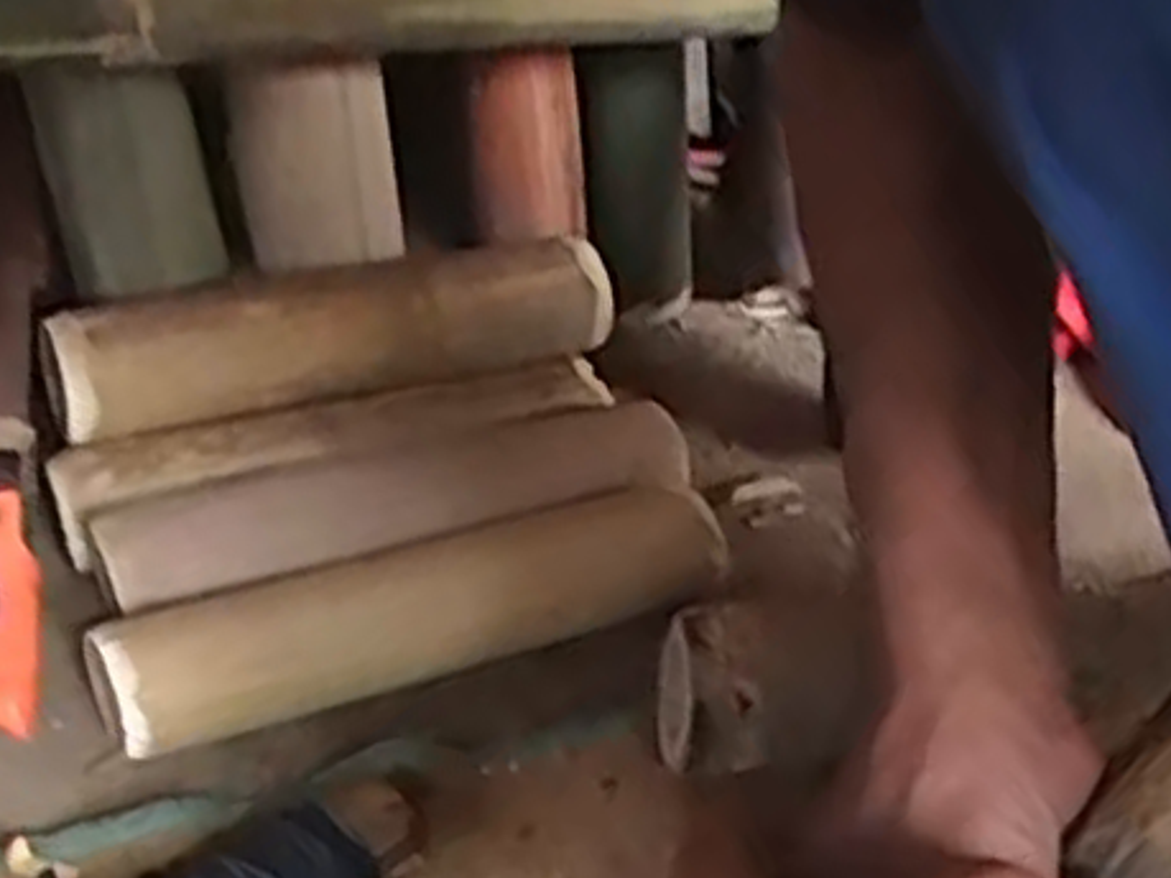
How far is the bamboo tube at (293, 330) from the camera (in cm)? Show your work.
Endpoints: (50, 381), (612, 283)
Real size ≈ 26.7 cm
Apparent size = √((612 − 50)² + (381 − 283)²) = 570 px
Focal length ≈ 1600 px
Depth = focal length × real size / apparent size = 1600 × 26.7 / 570 = 74.9 cm
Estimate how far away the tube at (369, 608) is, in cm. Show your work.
Endpoints: (96, 700), (724, 537)
Real size ≈ 27.4 cm
Apparent size = √((724 − 96)² + (700 − 537)²) = 649 px
Depth = focal length × real size / apparent size = 1600 × 27.4 / 649 = 67.6 cm
